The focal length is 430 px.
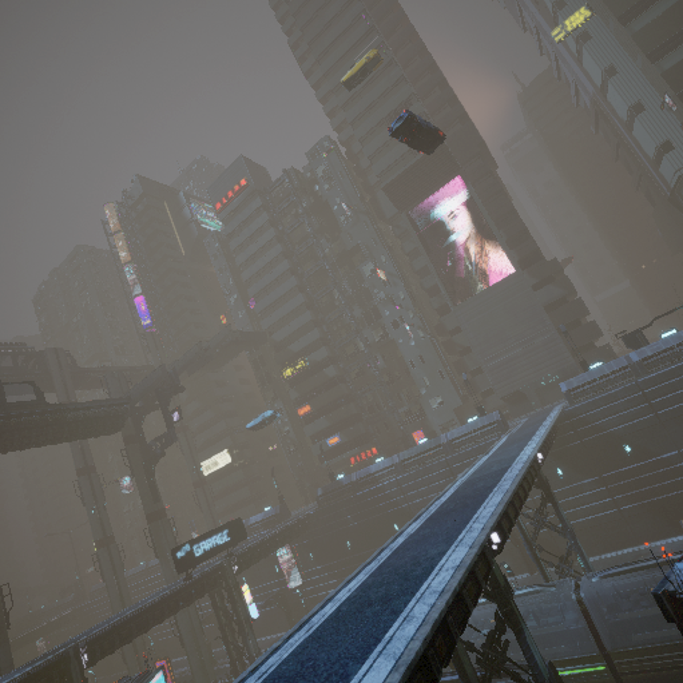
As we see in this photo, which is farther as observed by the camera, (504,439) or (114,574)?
(114,574)

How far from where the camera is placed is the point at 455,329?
187 ft

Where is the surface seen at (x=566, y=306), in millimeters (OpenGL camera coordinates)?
(26379, 4055, -49694)

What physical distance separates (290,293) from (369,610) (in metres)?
57.4

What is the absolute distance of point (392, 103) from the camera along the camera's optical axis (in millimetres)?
55143

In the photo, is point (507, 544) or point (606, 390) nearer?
point (606, 390)

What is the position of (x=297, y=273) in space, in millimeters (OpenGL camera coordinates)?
(-6791, 10610, -67012)

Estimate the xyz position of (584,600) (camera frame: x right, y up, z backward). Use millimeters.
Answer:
(12352, -13145, -21299)

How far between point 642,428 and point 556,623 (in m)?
19.4

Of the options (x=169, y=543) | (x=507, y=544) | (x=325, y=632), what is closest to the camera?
(x=325, y=632)

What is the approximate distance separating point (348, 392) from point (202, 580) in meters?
30.1

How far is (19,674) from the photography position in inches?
1009

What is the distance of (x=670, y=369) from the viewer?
33282mm

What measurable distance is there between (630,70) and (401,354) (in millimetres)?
45070

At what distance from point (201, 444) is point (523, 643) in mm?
71600

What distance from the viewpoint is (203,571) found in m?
36.8

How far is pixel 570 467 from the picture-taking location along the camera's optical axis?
36.9 m

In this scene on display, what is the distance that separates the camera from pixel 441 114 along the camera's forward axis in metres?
58.4

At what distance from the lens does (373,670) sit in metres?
7.33

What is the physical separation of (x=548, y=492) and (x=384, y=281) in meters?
39.6

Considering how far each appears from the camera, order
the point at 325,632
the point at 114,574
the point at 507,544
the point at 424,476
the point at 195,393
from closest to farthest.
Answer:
the point at 325,632 → the point at 507,544 → the point at 424,476 → the point at 114,574 → the point at 195,393

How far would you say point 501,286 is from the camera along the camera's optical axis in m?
50.6
